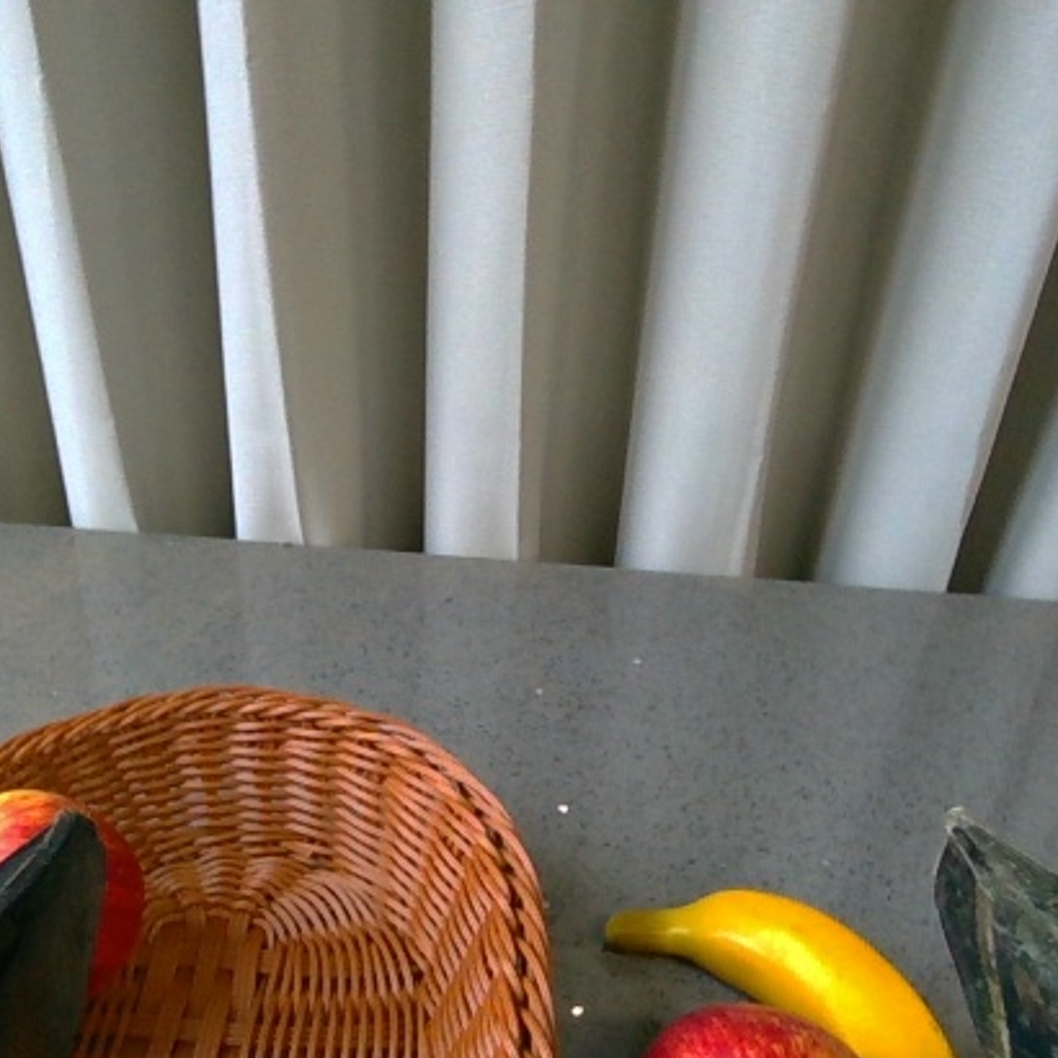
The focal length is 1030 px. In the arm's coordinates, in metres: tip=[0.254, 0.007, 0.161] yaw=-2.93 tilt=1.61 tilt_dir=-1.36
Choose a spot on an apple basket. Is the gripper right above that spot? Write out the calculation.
Apple basket: at (318, 1056)
Where the gripper would land: below the picture
Offset right in the picture ≈ -0.035 m
Offset up in the picture ≈ 0.161 m
Picture right, in the arm's axes = (cos(yaw), sin(yaw)) = (cos(-2.93), sin(-2.93)) = (-0.978, -0.210)
Picture up, in the arm's axes = (-sin(yaw), cos(yaw)) = (0.210, -0.978)
Move = offset right * picture right + offset up * picture up = -0.035 * (-0.978, -0.210) + 0.161 * (0.210, -0.978) = (0.068, -0.150) m
Target = tip + move = (0.254, 0.007) + (0.068, -0.150) = (0.322, -0.143) m
Length of the move = sqrt(0.068^2 + (-0.150)^2) = 0.165 m
Lined up (within 0.02 m)? 0.165 >= 0.02, so no
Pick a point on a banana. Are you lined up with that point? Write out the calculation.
Banana: at (775, 948)
Where the gripper would land: below the picture
Offset right in the picture ≈ 0.127 m
Offset up in the picture ≈ 0.194 m
Picture right, in the arm's axes = (cos(yaw), sin(yaw)) = (cos(-2.93), sin(-2.93)) = (-0.978, -0.210)
Picture up, in the arm's axes = (-sin(yaw), cos(yaw)) = (0.210, -0.978)
Move = offset right * picture right + offset up * picture up = 0.127 * (-0.978, -0.210) + 0.194 * (0.210, -0.978) = (-0.083, -0.216) m
Target = tip + move = (0.254, 0.007) + (-0.083, -0.216) = (0.171, -0.209) m
Length of the move = sqrt((-0.083)^2 + (-0.216)^2) = 0.231 m
Lined up (within 0.02 m)? 0.231 >= 0.02, so no
